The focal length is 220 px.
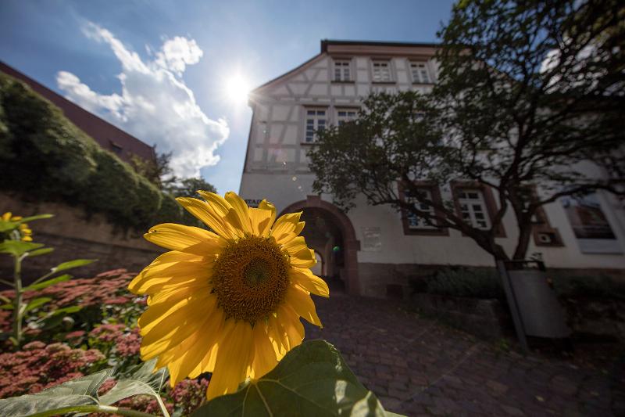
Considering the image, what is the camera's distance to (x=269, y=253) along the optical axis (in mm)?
970

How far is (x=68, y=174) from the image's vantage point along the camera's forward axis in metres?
5.89

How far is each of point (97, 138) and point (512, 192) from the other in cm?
2768

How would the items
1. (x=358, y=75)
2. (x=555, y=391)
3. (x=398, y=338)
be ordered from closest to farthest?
(x=555, y=391), (x=398, y=338), (x=358, y=75)

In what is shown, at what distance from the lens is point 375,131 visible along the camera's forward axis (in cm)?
739

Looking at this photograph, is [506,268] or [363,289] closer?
[506,268]

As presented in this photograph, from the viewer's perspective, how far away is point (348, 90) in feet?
39.3

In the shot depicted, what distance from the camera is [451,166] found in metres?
7.66

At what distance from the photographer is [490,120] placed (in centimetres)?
602

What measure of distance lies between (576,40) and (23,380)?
388 inches

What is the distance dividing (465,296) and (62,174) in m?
10.8

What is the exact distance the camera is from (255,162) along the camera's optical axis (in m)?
9.98

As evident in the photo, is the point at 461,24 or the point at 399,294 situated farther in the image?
the point at 399,294

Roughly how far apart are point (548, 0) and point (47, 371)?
362 inches

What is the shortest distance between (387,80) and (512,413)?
14.1 metres

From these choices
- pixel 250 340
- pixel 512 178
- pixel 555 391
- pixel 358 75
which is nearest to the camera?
pixel 250 340

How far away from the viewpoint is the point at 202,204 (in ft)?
2.97

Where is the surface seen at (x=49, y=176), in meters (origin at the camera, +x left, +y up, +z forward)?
(6.81, 0.83, 5.74)

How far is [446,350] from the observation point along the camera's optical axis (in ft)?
12.4

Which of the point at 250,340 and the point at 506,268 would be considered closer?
the point at 250,340

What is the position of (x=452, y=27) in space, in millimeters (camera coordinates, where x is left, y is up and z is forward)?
(-3579, 4606, 5652)

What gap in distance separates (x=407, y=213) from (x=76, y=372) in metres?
9.65

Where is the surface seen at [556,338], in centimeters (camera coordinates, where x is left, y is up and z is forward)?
(-428, -227, 388)
